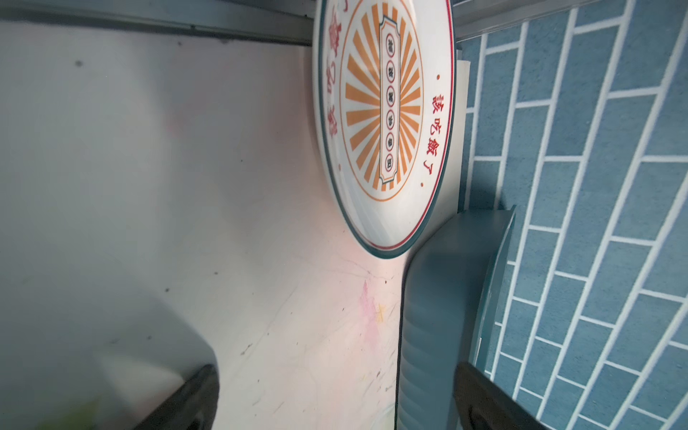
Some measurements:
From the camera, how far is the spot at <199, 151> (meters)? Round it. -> 0.08m
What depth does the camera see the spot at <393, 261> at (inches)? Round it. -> 9in
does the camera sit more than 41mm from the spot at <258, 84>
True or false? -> True
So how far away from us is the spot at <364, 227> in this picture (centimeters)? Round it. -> 15cm
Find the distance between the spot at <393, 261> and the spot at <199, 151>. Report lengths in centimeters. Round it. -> 18cm
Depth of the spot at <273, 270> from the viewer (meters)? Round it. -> 0.11m
